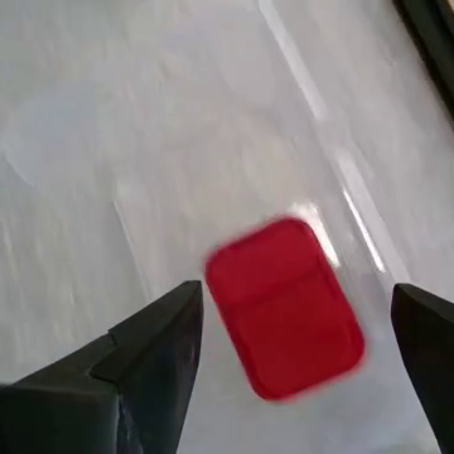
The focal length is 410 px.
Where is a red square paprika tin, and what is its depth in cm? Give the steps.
Pixel: (283, 307)
Endpoints: (253, 230), (322, 385)
Span in the image = sqrt((322 - 253)**2 + (385 - 230)**2) = 170 px
Physical span ~ 6.4 cm
Distance from the camera = focal length * physical span / span in the image = 410 * 6.4 / 170 = 15.4 cm
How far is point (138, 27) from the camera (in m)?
0.29
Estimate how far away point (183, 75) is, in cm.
28.0
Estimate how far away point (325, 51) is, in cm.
26.4
